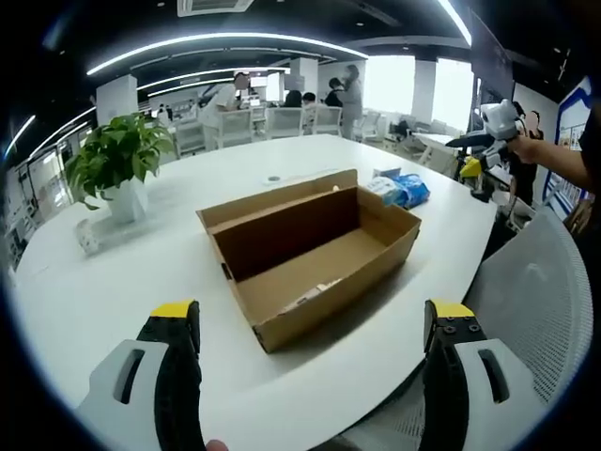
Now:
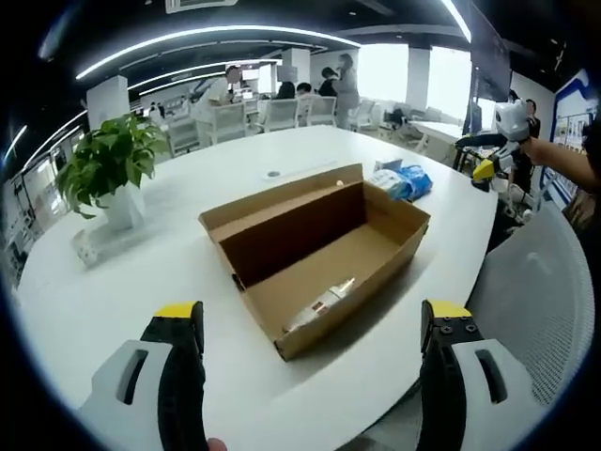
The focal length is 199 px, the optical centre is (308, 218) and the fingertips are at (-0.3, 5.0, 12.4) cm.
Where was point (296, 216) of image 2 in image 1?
[288, 216]
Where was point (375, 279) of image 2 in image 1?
[360, 278]
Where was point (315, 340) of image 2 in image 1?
[298, 334]
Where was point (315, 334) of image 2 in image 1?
[297, 327]
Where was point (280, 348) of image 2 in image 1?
[260, 335]
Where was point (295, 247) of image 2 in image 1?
[287, 247]
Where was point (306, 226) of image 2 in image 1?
[298, 227]
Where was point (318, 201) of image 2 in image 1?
[310, 203]
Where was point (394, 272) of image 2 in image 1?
[385, 274]
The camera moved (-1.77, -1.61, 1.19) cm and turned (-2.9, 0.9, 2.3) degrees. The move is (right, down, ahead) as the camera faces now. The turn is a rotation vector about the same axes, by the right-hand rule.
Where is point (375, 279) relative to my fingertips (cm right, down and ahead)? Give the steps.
In image 1: (360, 278)
Lens distortion: too large to triangulate
Depth: about 22.0 cm
Right of the camera: about 7.9 cm
Down from the camera: about 7.3 cm
Offset = (right, down, depth) - fingertips = (7.9, 7.3, 22.0) - (-0.3, 5.0, 12.4) = (8.2, 2.3, 9.6) cm
Would closing now pinch that exact spot? no
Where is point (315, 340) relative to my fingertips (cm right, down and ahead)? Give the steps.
In image 1: (298, 334)
Lens distortion: too large to triangulate
Depth: about 21.5 cm
Right of the camera: about 0.9 cm
Down from the camera: about 15.3 cm
Offset = (right, down, depth) - fingertips = (0.9, 15.3, 21.5) - (-0.3, 5.0, 12.4) = (1.2, 10.3, 9.1) cm
Would closing now pinch that exact spot? no
